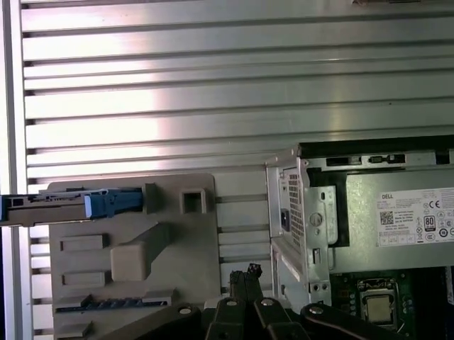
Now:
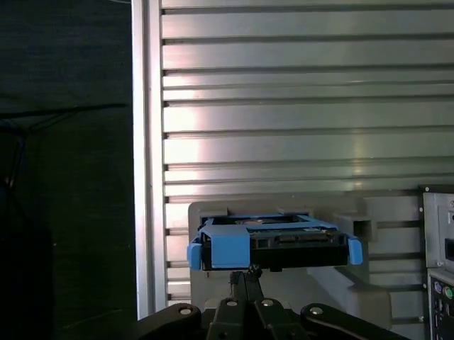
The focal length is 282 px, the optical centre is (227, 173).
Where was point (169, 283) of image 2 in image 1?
[32, 258]
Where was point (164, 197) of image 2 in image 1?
[28, 179]
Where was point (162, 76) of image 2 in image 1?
[24, 67]
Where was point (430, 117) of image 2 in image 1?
[277, 96]
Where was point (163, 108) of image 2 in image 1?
[25, 97]
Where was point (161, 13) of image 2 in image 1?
[21, 8]
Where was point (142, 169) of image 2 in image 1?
[6, 153]
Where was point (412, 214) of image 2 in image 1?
[260, 189]
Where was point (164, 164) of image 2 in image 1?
[27, 148]
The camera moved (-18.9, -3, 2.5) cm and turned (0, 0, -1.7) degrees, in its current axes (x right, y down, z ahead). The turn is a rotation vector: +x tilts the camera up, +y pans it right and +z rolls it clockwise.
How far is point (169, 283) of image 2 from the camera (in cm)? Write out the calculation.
In image 1: (32, 258)
Lens distortion: small
Corrected for the turn = (32, 258) rotated by (0, 0, 1.7) degrees = (30, 252)
Shift in x = 30 − 169 = -139 px
Pixels from centre = 30 − 227 = -197 px
Depth = (focal length × move right − pixels from centre × move ahead) ÷ shift = (282 × (-18.9) − (-197) × 2.5) ÷ (-139) = (-5329.8 − (-492.5)) ÷ (-139) = -4837.3 ÷ (-139) = 34.8 cm
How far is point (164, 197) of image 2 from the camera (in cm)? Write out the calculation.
In image 1: (28, 179)
Lens distortion: small
Corrected for the turn = (28, 179) rotated by (0, 0, 1.7) degrees = (28, 173)
Shift in x = 28 − 164 = -136 px
Pixels from centre = 28 − 227 = -199 px
Depth = (focal length × move right − pixels from centre × move ahead) ÷ shift = (282 × (-18.9) − (-199) × 2.5) ÷ (-136) = (-5329.8 − (-497.5)) ÷ (-136) = -4832.3 ÷ (-136) = 35.5 cm
